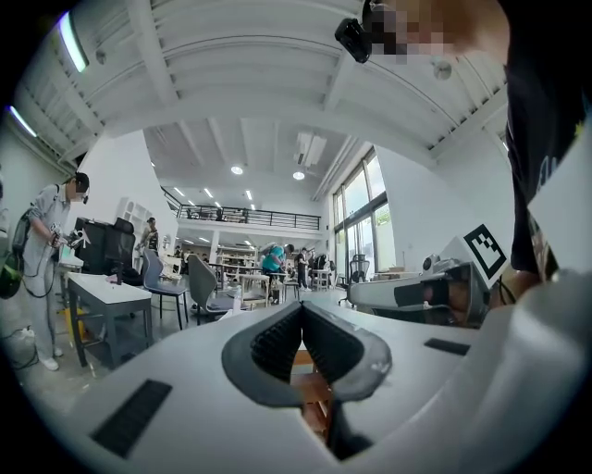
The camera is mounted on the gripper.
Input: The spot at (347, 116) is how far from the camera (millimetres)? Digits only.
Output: 1225
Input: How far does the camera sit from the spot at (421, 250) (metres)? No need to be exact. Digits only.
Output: 1.86
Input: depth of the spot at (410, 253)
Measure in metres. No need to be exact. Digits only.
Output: 2.08
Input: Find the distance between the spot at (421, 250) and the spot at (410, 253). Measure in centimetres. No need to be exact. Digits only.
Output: 23
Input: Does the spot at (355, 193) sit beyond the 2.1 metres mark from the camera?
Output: Yes
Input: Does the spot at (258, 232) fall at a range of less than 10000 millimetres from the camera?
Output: Yes
